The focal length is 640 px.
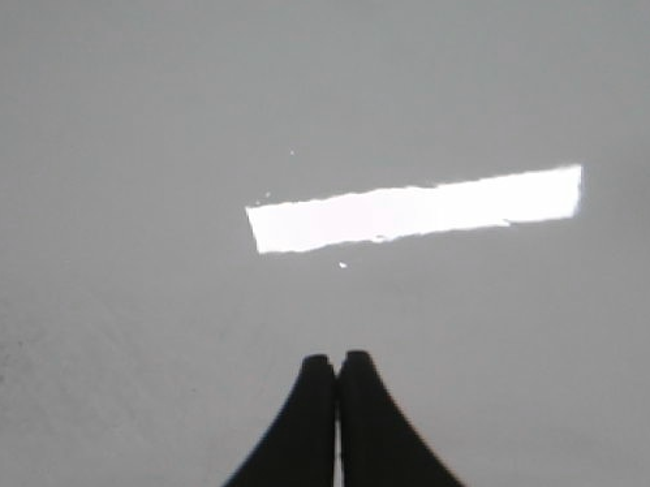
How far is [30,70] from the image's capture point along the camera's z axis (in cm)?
42.5

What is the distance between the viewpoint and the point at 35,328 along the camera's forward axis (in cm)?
35.3

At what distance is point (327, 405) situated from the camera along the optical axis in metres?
0.092

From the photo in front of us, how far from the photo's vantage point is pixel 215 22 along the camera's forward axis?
1.359 ft

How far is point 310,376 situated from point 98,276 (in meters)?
0.286

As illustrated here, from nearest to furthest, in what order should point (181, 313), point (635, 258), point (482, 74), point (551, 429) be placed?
1. point (551, 429)
2. point (635, 258)
3. point (181, 313)
4. point (482, 74)

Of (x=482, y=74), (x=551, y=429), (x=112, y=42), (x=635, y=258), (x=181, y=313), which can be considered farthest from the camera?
(x=112, y=42)

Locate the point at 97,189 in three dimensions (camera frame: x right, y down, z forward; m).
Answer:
(-0.135, -0.032, 0.381)

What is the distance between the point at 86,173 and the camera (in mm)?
386

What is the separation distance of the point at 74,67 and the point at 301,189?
7.21 inches

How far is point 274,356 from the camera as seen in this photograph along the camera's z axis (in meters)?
0.326

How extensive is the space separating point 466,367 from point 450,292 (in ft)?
0.128

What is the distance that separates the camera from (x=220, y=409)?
0.319 meters

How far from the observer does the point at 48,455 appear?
1.058ft

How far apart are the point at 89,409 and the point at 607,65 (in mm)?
333

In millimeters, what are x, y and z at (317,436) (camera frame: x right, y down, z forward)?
(-1, 25, 85)

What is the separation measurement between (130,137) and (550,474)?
0.295 m

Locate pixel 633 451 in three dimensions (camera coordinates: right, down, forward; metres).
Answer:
(0.135, 0.091, 0.282)

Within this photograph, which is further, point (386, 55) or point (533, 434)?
point (386, 55)

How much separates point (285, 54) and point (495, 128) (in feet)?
0.455

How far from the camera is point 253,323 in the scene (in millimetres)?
335

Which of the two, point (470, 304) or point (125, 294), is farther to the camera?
point (125, 294)
